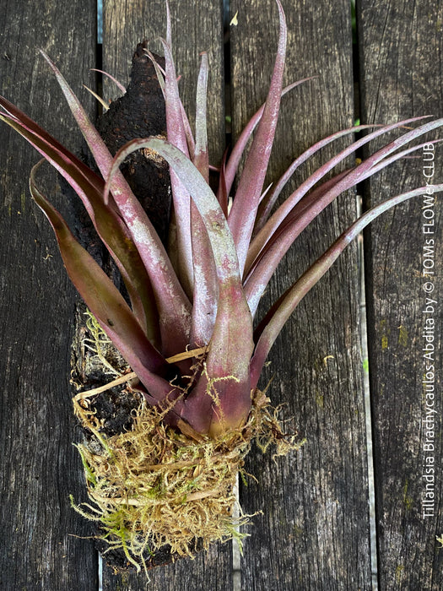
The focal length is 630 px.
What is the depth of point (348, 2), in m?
0.318
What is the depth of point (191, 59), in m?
0.314
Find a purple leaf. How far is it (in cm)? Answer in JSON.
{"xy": [138, 235], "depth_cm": 23.6}
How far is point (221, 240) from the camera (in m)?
0.206
